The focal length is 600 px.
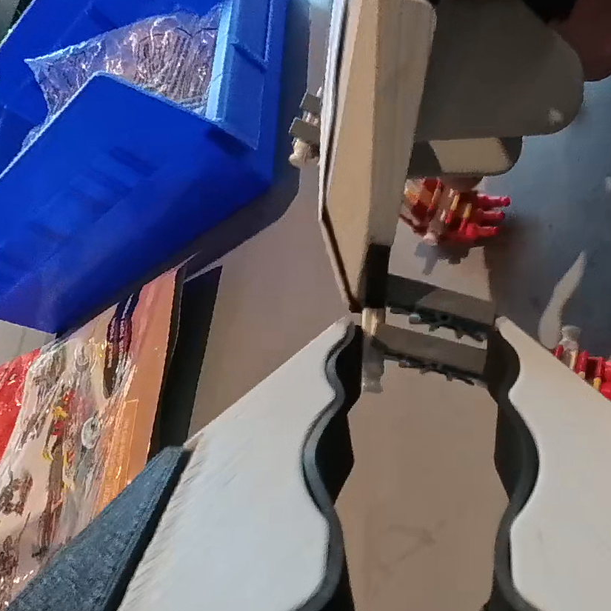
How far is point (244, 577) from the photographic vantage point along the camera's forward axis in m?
0.072

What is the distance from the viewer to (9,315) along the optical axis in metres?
0.509

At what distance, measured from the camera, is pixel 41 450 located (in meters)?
0.437

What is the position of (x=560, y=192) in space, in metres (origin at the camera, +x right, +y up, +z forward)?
(0.095, 0.041, 0.213)

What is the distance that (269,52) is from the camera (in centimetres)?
38.3

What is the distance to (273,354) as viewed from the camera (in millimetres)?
304

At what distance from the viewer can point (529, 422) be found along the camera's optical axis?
91 millimetres

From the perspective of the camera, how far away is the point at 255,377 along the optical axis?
0.308m

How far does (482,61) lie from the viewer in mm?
143

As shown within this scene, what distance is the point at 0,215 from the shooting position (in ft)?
1.300
